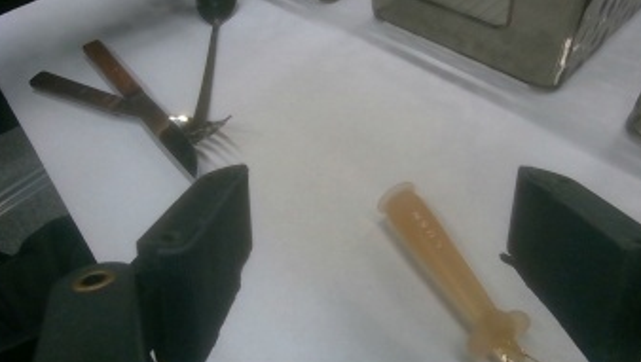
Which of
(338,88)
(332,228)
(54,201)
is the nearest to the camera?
(332,228)

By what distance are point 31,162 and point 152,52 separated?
4.006 ft

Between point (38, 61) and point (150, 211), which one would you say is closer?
point (150, 211)

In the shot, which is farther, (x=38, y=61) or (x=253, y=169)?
(x=38, y=61)

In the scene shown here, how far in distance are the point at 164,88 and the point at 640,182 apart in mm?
302

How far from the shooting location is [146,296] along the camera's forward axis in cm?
6.6

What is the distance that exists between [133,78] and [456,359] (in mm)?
287

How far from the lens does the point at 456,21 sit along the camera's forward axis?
0.820ft

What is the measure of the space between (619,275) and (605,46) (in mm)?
247

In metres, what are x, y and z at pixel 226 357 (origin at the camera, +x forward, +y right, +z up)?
(0.180, -0.040, -0.075)

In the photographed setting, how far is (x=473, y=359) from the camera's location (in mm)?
161

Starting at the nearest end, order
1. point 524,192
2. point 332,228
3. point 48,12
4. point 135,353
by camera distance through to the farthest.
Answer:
point 135,353
point 524,192
point 332,228
point 48,12

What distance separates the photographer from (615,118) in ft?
0.703

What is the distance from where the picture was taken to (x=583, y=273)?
2.91 inches

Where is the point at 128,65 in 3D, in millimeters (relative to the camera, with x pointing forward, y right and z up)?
(335, -154, 93)

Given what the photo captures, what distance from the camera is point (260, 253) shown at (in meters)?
0.208

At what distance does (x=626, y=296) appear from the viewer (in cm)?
6.5

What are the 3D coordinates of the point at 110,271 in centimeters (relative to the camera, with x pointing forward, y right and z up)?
(6.7, -3.3, -1.4)

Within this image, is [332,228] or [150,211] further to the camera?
[150,211]

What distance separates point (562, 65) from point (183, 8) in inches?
12.53

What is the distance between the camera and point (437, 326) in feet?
0.560

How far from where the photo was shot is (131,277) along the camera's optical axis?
6.5 centimetres

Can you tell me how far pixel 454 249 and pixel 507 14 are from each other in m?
0.135
